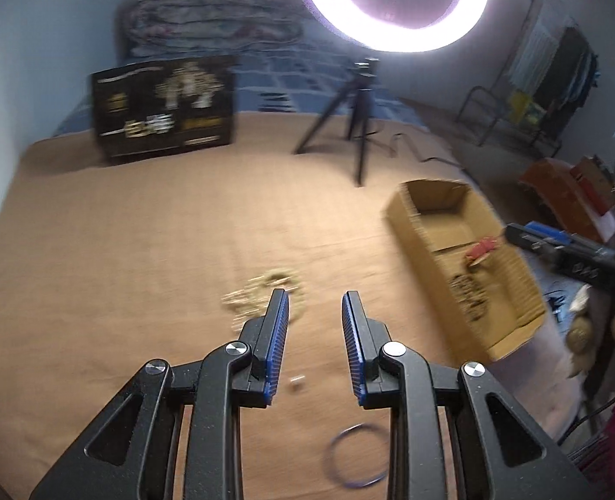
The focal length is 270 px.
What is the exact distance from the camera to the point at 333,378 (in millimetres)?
242

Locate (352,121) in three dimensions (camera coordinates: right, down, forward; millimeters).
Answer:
(83, -236, 448)

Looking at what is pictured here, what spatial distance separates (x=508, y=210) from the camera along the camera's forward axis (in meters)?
1.119

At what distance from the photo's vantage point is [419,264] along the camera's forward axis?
1.014ft

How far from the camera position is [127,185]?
32.0 centimetres

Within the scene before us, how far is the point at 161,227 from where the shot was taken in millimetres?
298

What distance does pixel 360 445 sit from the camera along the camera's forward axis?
0.205 meters

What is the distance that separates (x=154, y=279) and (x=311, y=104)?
535mm

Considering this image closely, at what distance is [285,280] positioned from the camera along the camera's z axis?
11.62 inches

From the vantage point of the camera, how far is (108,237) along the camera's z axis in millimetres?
269

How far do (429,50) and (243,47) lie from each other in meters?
0.844

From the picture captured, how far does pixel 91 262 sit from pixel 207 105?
27.9 cm

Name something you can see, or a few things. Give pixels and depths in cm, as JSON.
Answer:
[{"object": "tan blanket", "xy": [117, 260], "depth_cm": 25.8}]

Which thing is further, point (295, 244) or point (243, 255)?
point (295, 244)

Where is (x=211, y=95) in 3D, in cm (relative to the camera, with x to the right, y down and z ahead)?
(-14.8, -23.0, 33.8)

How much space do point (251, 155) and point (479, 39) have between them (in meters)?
2.157

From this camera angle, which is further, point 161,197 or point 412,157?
point 412,157

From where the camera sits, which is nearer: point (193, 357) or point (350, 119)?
point (193, 357)
